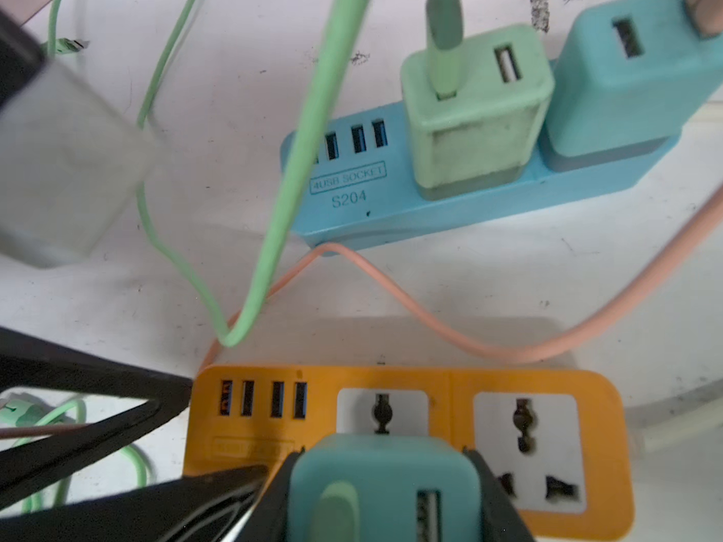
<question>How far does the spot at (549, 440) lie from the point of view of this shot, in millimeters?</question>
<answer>112mm</answer>
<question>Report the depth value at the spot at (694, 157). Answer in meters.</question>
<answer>0.146m</answer>
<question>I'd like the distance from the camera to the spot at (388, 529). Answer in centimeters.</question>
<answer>6.9cm</answer>
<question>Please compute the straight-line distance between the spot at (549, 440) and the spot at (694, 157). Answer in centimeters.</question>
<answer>13.7cm</answer>
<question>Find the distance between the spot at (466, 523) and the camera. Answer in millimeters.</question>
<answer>69mm</answer>
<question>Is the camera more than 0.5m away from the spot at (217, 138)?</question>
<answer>no</answer>
